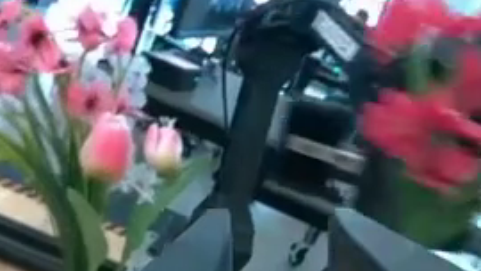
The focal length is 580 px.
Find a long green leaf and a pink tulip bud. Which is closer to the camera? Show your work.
Long green leaf: pixel (88, 252), depth ≈ 41.6 cm
Pink tulip bud: pixel (107, 148), depth ≈ 35.2 cm
Depths: 35.2 < 41.6
Closer to the camera: pink tulip bud
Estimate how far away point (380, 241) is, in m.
0.090
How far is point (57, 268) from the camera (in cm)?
72.3
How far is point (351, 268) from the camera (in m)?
0.091
